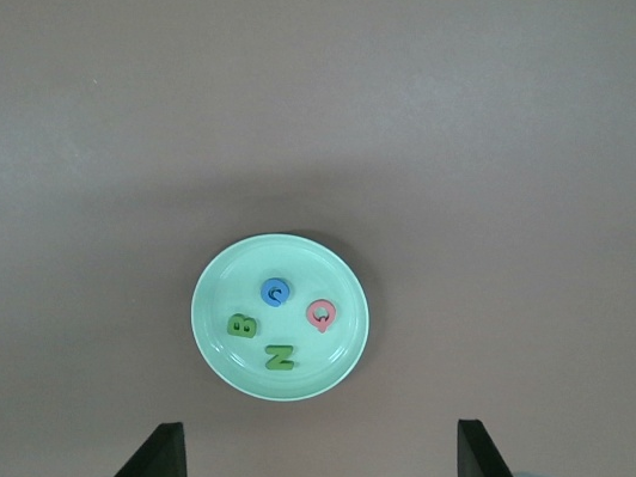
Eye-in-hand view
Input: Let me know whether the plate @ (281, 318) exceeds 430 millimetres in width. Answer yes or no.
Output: no
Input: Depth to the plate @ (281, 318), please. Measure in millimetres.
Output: 539
